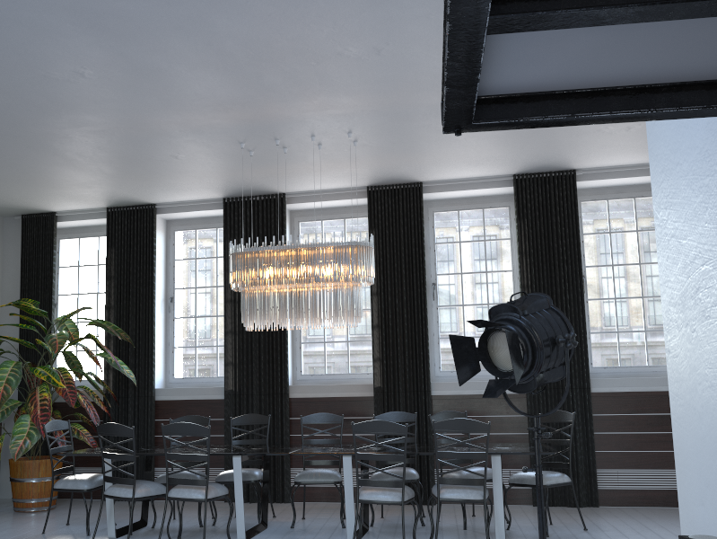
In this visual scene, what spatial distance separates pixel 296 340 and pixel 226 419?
116 centimetres

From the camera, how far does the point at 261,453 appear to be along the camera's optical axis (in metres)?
6.18

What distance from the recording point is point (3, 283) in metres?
9.37

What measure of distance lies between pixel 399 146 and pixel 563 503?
377 cm

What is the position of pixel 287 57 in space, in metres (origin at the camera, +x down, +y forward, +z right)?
(-1.37, 5.12, -0.46)

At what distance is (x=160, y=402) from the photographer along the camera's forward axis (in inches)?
345

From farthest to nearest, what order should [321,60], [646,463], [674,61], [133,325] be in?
[133,325], [646,463], [321,60], [674,61]

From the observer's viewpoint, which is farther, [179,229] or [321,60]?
[179,229]

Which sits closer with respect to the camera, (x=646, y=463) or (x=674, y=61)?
(x=674, y=61)

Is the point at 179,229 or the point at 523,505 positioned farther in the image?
the point at 179,229

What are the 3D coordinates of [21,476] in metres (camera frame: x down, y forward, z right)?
(2.09, 7.89, -3.40)

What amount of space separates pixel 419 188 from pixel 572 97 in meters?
6.29

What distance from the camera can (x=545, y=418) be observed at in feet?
22.8

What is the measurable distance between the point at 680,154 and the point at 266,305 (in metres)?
4.33

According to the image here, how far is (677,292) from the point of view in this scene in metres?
3.31

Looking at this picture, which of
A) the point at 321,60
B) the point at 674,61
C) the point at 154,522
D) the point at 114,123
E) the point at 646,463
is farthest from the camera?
the point at 646,463

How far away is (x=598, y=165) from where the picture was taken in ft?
26.4

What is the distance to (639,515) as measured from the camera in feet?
23.8

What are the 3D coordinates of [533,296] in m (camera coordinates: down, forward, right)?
(0.11, 3.32, 0.72)

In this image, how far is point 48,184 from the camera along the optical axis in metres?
8.04

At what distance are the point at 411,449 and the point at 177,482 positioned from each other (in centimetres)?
182

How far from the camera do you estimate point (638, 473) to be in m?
7.73

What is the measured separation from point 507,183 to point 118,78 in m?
4.39
